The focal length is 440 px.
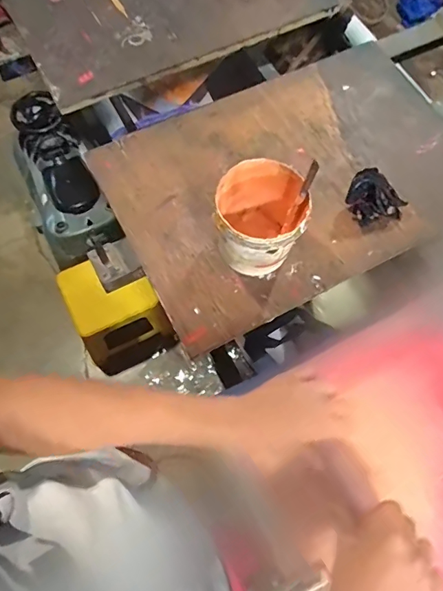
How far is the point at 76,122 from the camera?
1.562 meters

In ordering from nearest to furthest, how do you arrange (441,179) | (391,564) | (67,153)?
(391,564)
(441,179)
(67,153)

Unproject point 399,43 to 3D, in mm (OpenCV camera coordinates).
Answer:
(407, -577, 1011)

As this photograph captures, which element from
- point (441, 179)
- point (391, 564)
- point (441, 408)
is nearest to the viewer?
point (391, 564)

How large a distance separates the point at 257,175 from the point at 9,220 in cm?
149.7

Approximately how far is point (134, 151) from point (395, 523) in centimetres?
64.6

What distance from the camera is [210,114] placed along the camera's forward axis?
2.607 ft

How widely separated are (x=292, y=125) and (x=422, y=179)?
0.243 metres

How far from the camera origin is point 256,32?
86.6 cm

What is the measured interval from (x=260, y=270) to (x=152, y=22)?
1.984ft

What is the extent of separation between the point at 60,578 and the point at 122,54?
860mm

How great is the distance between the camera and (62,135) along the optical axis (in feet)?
5.116

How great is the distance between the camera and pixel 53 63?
0.851m

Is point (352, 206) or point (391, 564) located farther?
point (352, 206)

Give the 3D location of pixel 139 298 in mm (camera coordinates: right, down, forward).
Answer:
(-246, 9, 1312)

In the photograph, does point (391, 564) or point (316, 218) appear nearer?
point (391, 564)

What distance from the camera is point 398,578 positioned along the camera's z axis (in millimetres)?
395

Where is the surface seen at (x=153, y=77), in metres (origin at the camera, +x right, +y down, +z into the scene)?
(-0.133, -0.423, 0.849)

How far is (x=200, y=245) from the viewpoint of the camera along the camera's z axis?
0.688 metres

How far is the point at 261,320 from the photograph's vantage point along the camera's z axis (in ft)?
2.097

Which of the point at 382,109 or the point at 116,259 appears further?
the point at 382,109

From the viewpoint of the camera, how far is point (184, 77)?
5.205 ft

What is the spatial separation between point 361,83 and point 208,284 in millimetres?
506
